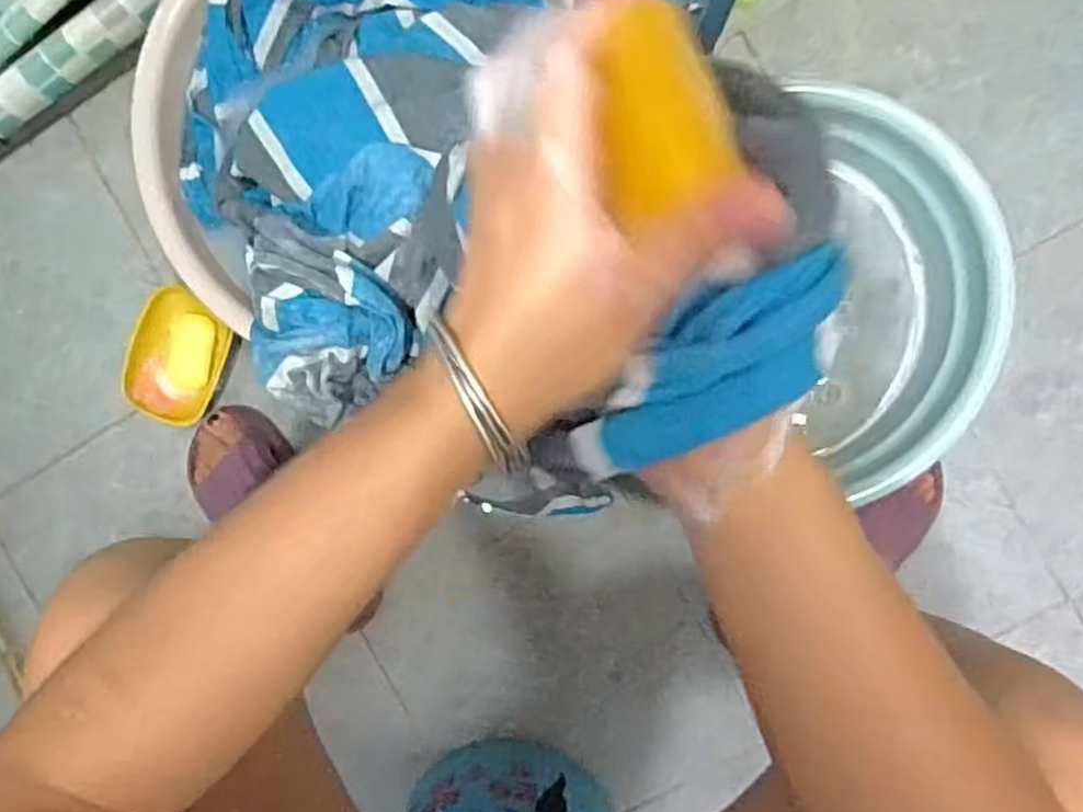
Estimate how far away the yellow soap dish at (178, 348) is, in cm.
77.6
